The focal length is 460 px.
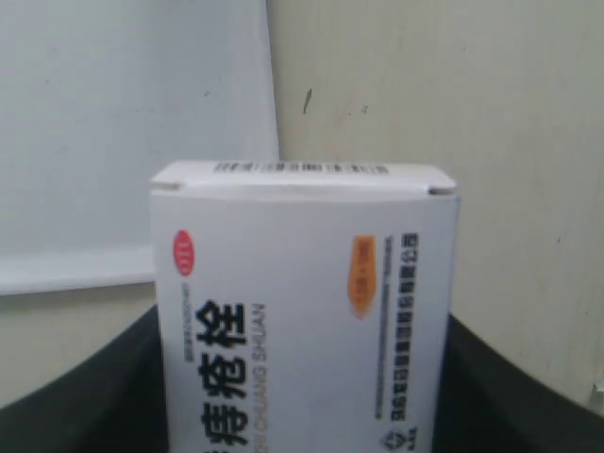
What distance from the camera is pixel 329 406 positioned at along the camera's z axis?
9.8cm

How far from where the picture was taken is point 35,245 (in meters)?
0.254

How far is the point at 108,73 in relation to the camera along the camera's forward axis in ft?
0.809

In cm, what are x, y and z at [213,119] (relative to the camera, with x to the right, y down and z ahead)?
(-4.7, -4.7, 25.2)

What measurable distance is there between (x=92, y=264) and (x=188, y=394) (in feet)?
0.587

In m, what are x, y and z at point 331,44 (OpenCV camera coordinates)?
(0.017, -0.087, 0.251)

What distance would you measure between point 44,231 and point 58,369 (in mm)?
78

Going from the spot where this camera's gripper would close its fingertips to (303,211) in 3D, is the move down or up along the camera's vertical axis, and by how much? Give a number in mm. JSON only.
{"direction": "up", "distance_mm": 31}

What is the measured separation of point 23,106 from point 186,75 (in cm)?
8.6

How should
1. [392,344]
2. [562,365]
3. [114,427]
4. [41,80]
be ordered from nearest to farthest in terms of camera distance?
[114,427] → [392,344] → [41,80] → [562,365]

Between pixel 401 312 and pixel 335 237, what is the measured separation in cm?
2.1

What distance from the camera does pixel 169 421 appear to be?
3.94 inches

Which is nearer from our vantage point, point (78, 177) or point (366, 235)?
point (366, 235)

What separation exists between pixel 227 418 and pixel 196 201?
0.156 feet

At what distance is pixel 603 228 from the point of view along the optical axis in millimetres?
271

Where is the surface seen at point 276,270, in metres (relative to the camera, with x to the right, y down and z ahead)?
(-0.005, 0.013, 0.090)

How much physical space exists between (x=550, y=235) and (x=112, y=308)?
252mm

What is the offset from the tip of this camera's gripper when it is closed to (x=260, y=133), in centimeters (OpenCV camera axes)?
(-2.3, -7.1, 13.4)

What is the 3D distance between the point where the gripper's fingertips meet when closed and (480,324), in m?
0.190

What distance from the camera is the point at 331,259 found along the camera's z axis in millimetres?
89

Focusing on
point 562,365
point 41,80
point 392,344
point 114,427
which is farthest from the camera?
point 562,365

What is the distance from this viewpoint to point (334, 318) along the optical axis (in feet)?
0.302

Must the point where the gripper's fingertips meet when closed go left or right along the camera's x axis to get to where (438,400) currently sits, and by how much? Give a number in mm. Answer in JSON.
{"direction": "right", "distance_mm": 27}

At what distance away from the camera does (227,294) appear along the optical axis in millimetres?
91

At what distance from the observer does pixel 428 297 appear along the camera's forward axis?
0.303 feet

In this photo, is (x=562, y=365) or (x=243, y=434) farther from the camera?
(x=562, y=365)

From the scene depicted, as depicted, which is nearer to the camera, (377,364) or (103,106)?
(377,364)
